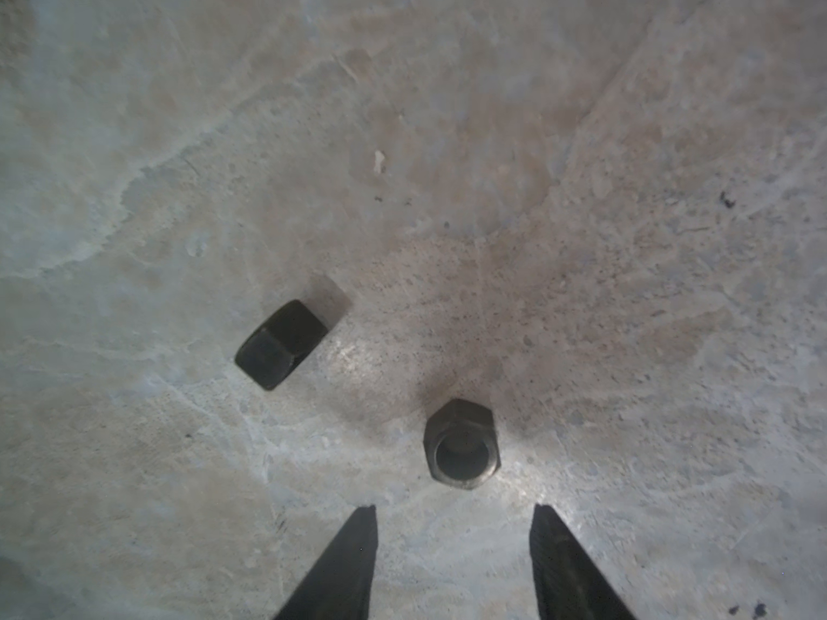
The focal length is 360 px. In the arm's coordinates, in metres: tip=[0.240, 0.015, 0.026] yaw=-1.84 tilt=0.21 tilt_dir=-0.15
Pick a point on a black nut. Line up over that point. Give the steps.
Black nut: at (462, 452)
Where the gripper would land: (452, 496)
Offset right in the picture ≈ 0.003 m
Offset up in the picture ≈ 0.013 m
Picture right, in the arm's axes = (cos(yaw), sin(yaw)) = (cos(-1.84), sin(-1.84)) = (-0.266, -0.964)
Picture up, in the arm's axes = (-sin(yaw), cos(yaw)) = (0.964, -0.266)
Move = offset right · picture right + offset up · picture up = 0.003 · (-0.266, -0.964) + 0.013 · (0.964, -0.266) = (0.012, -0.006) m
New position = tip + move = (0.240, 0.015) + (0.012, -0.006) = (0.252, 0.009) m
Distance to move = √(0.012² + (-0.006)²) = 0.013 m
Lined up before the move (within 0.02 m)? 0.013 < 0.02, so yes
